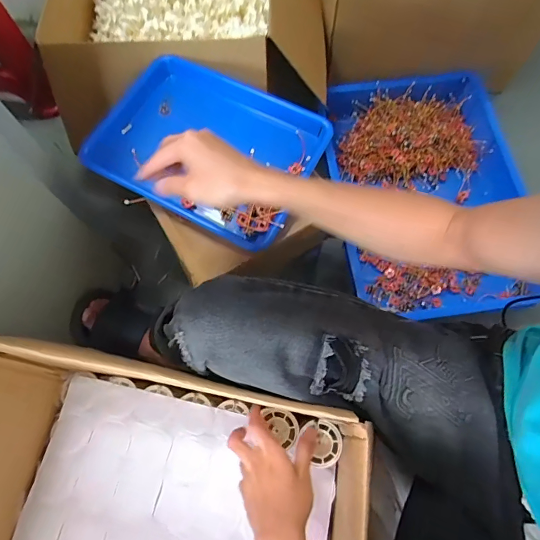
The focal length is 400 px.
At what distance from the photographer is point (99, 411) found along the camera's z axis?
1.865ft

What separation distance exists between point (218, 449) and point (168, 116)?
0.541 metres

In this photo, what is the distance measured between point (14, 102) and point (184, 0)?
1.669 ft

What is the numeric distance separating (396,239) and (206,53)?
0.484 metres

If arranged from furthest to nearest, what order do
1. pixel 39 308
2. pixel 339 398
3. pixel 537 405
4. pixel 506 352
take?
pixel 39 308 → pixel 506 352 → pixel 339 398 → pixel 537 405

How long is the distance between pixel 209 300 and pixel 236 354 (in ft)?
0.192

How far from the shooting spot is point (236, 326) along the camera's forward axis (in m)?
0.376

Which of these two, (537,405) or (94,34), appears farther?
(94,34)

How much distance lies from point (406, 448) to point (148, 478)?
0.336 metres

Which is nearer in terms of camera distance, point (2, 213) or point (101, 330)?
point (2, 213)

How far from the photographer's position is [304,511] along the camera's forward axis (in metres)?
0.400

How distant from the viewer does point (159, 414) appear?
562mm

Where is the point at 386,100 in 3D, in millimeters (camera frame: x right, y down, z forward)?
(299, -434, 1017)

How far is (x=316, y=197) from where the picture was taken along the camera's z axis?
0.410 meters

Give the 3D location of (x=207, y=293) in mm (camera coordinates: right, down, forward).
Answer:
(-63, 23, 398)

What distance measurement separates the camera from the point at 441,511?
1.630 feet

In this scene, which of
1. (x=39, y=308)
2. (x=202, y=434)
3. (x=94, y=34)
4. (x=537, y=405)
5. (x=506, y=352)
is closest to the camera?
(x=537, y=405)

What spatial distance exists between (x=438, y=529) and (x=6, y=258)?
0.702m

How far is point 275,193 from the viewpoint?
40.2 cm

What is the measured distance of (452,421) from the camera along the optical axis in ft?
1.371

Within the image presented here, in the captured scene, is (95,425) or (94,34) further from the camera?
(94,34)

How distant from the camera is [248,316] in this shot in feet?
1.238

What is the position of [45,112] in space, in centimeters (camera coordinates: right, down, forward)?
(-61.1, -42.9, 108.9)
